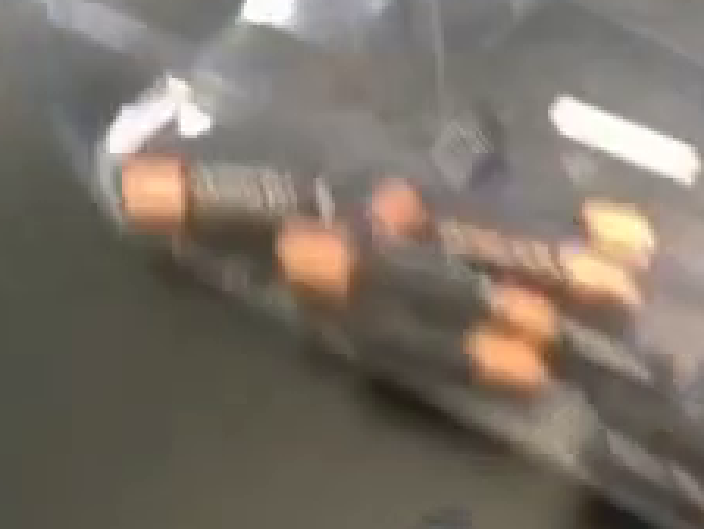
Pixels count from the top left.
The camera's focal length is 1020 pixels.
In this image, the depth of point (686, 54) is roughly 293 mm.
Along the camera's viewing axis, point (154, 355) is 255 mm out.
From the viewpoint of this photo, point (173, 417) is 244 mm away.
Point (317, 239) appears at a camera distance of 227 mm.
Of point (617, 117) and point (333, 236), the one with the larger depth is point (617, 117).
The camera sees point (386, 248) at a depth of 224 mm.
